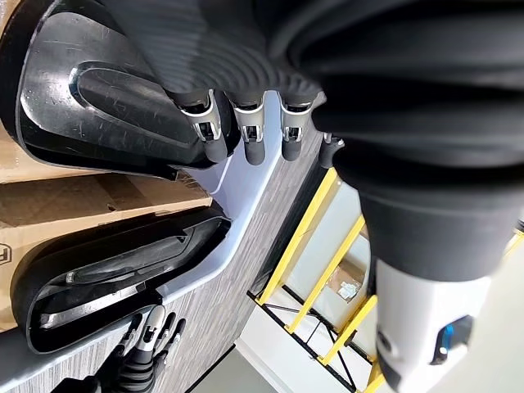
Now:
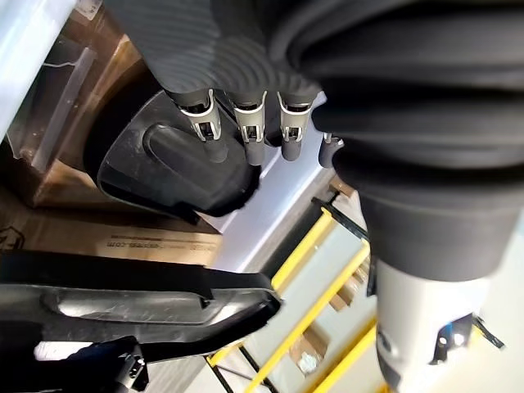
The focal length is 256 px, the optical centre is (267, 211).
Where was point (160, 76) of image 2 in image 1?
on the gripper
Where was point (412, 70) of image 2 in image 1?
on the gripper
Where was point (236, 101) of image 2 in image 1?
on the gripper
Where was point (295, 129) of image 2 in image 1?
on the gripper
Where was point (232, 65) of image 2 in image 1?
on the gripper
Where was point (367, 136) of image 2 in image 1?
on the gripper
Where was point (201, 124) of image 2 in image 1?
on the gripper
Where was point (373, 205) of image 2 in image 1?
on the gripper
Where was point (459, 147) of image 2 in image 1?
on the gripper
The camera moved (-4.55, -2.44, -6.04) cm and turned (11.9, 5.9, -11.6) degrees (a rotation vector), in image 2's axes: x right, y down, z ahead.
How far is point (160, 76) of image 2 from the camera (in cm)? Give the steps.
Same point in image 1: it moves with the camera, so can't triangulate
Depth by eye ≈ 9.0 cm
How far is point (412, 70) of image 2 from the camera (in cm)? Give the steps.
Same point in image 1: it moves with the camera, so can't triangulate
Depth by eye ≈ 4.5 cm
